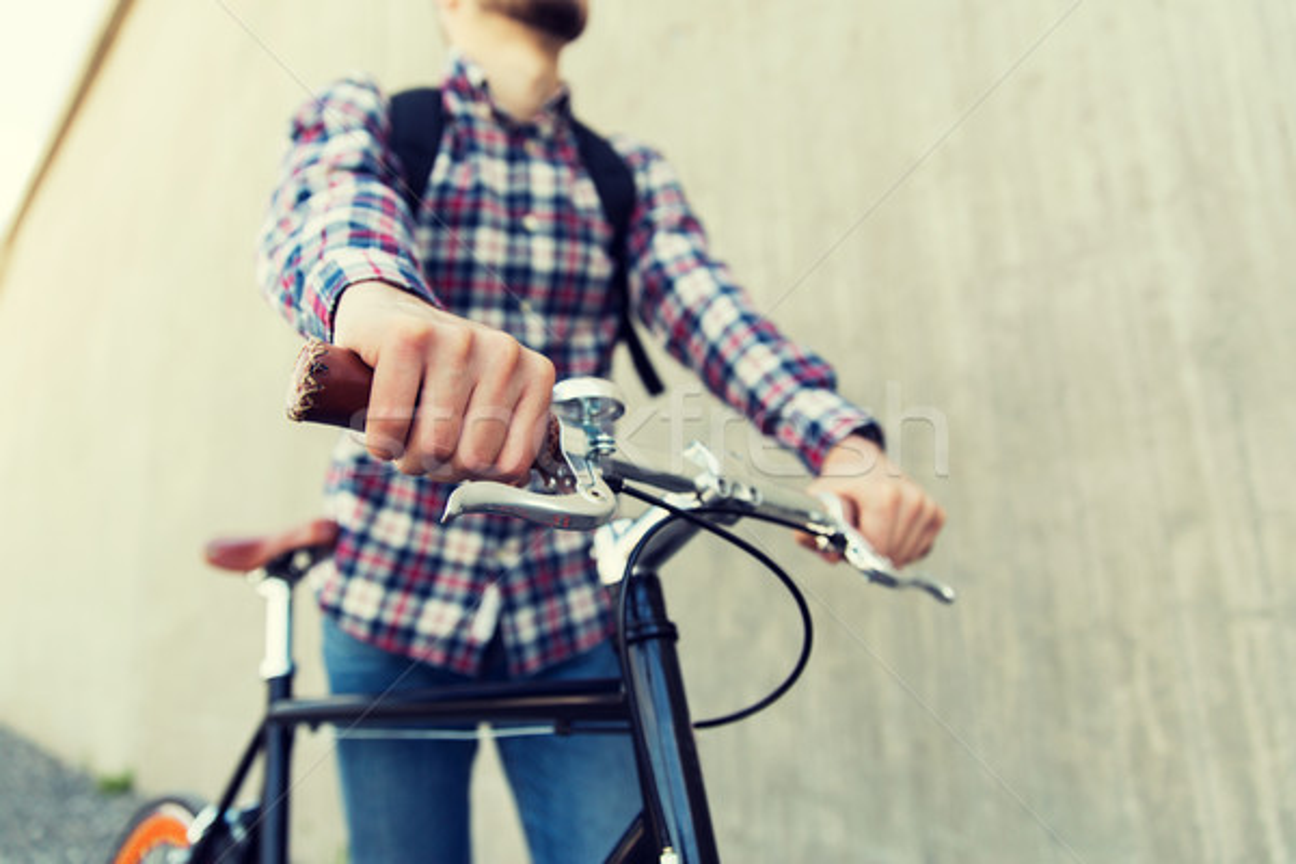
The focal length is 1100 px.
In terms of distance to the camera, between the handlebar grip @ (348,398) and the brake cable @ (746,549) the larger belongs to the brake cable.
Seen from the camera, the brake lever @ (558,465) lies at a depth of 60.2 centimetres.
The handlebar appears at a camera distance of 60.5 centimetres.
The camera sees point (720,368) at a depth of 99.6 centimetres.
